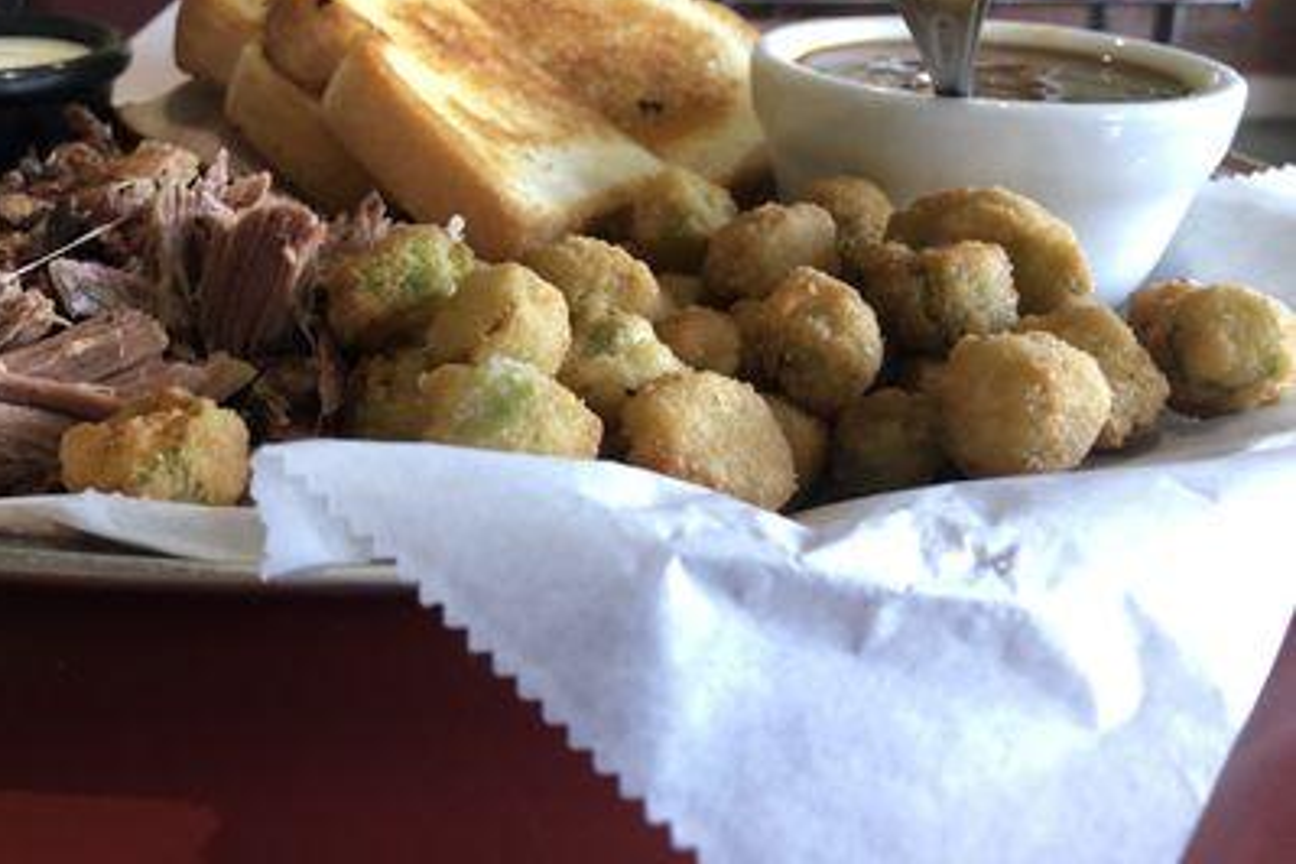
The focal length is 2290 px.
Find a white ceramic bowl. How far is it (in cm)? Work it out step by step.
Location: (1008, 141)
Edges: (755, 102), (1209, 167)
Apparent size = √((1209 - 755)² + (167 - 102)²) = 459 px
True size ≈ 9.5 cm
Depth = focal length × true size / apparent size = 2290 × 9.5 / 459 = 47.4 cm
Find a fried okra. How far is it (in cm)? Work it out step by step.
Location: (1011, 232)
Edges: (914, 203), (1089, 277)
Apparent size = √((1089 - 914)² + (277 - 203)²) = 190 px
True size ≈ 3.6 cm
Depth = focal length × true size / apparent size = 2290 × 3.6 / 190 = 43.4 cm
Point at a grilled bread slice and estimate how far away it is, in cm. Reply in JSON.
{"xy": [612, 30], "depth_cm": 59.0}
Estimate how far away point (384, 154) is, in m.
0.507
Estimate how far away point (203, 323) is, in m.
0.430
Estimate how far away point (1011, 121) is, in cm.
46.5
